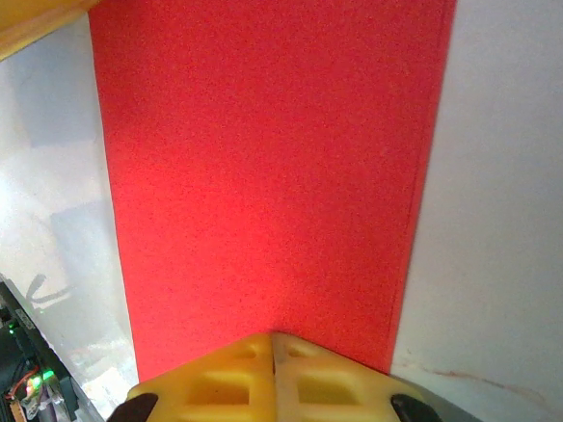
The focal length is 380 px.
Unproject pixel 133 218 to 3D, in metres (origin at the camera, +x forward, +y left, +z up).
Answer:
(0.124, 0.049, -0.002)

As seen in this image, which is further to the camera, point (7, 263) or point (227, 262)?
point (7, 263)

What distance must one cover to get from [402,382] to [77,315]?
22.1 cm

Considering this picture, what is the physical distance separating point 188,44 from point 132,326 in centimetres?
12.5

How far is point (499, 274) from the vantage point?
51 mm

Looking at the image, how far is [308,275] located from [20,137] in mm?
183

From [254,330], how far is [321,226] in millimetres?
41

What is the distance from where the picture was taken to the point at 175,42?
0.08m

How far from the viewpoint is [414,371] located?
0.07 metres

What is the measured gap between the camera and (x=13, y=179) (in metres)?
0.23

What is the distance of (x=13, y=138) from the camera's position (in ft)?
0.64

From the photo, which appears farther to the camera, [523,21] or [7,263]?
[7,263]

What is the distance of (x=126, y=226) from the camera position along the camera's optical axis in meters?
0.13

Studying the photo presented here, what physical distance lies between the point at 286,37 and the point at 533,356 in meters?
0.06

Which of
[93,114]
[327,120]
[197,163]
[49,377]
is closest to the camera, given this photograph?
[327,120]

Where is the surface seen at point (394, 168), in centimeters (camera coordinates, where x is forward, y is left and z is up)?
(5.7, -1.7, 0.6)

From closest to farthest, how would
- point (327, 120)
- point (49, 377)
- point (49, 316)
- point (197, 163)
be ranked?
point (327, 120) < point (197, 163) < point (49, 316) < point (49, 377)

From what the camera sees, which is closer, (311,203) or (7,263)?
(311,203)

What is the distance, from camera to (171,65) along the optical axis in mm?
85

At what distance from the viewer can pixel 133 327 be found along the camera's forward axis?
15.9cm

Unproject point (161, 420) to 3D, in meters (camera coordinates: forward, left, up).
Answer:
(0.056, 0.018, -0.032)

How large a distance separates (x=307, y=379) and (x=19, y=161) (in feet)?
0.68

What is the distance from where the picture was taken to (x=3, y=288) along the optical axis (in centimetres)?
43.2
